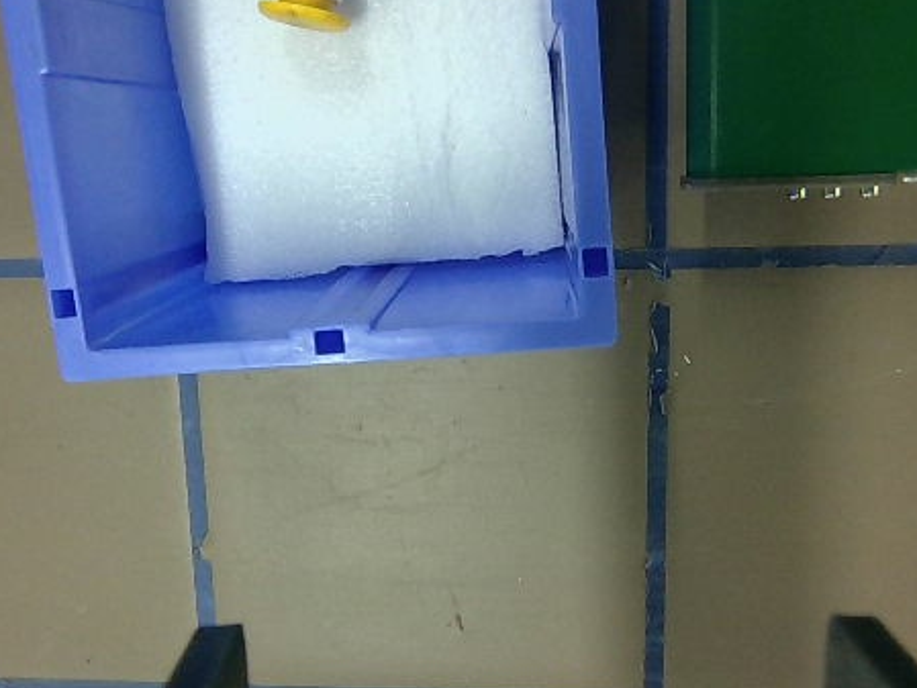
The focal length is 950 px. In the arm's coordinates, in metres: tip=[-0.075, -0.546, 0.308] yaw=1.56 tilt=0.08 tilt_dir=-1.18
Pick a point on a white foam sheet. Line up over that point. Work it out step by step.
White foam sheet: pixel (389, 141)
Where the gripper would land: (529, 328)
Gap right in the image: about -0.061 m
Gap up in the image: about 0.092 m
Image right, in the arm's axes = (cos(yaw), sin(yaw)) = (cos(1.56), sin(1.56)) = (0.011, 1.000)
Image up, in the arm's axes = (-sin(yaw), cos(yaw)) = (-1.000, 0.011)
Move = gap right * image right + gap up * image up = -0.061 * (0.011, 1.000) + 0.092 * (-1.000, 0.011) = (-0.093, -0.060) m
New position = tip + move = (-0.075, -0.546) + (-0.093, -0.060) = (-0.168, -0.606) m
Distance to move = sqrt((-0.093)^2 + (-0.060)^2) = 0.111 m
Lined up before the move (within 0.02 m)? 0.111 >= 0.02, so no
